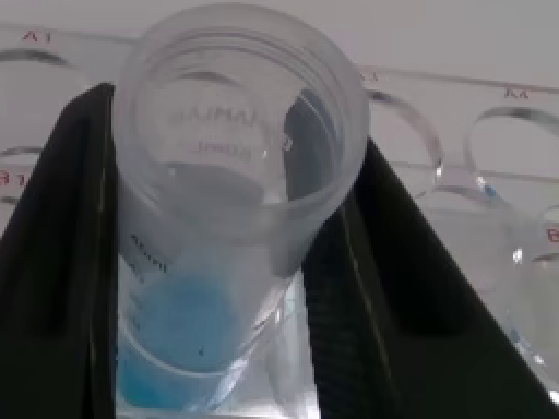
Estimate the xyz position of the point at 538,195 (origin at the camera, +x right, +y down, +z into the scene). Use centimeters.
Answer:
(5.4, -0.4, 16.6)

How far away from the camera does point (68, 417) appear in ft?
0.223

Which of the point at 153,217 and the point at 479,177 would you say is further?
the point at 479,177

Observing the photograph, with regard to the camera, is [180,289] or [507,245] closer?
[180,289]

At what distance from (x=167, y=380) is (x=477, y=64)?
0.626 feet

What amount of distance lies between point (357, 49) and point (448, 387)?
8.02 inches

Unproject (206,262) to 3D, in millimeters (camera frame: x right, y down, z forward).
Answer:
(-10, 7, 99)

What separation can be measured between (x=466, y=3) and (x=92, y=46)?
19.0 centimetres

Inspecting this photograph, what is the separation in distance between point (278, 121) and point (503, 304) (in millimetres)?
73

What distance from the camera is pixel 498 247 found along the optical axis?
0.524 ft

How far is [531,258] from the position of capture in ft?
0.529

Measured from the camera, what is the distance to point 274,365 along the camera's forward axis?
19.2 cm

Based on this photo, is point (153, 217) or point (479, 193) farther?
point (479, 193)

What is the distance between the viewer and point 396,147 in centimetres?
15.9

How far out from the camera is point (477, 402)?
0.078 metres

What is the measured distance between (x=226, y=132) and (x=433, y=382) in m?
0.049

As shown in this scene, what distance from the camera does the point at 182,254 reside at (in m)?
0.098

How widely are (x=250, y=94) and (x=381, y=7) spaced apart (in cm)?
18.9

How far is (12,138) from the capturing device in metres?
0.139

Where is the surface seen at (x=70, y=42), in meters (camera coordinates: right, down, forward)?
(-0.045, -0.036, 0.145)

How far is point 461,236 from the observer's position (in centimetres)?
15.8
